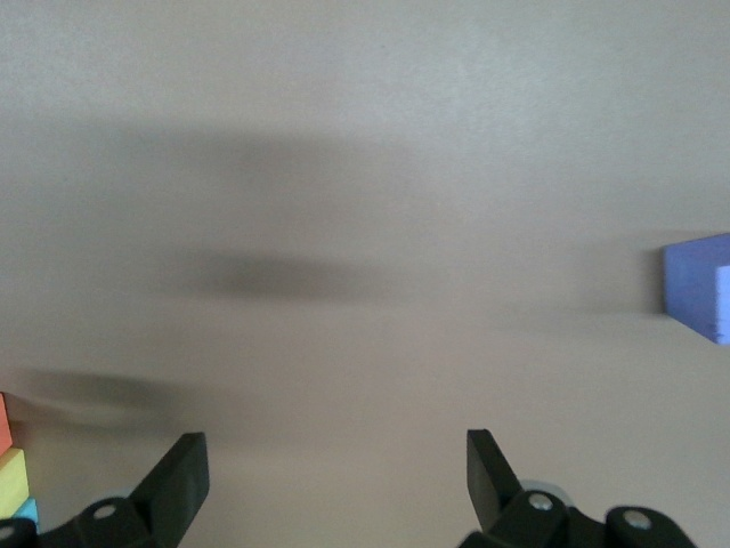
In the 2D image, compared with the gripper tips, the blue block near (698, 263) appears higher.
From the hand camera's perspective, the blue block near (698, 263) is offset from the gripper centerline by 0.050 m up.
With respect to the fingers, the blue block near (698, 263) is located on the right.
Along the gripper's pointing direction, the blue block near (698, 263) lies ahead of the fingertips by 0.160 m.
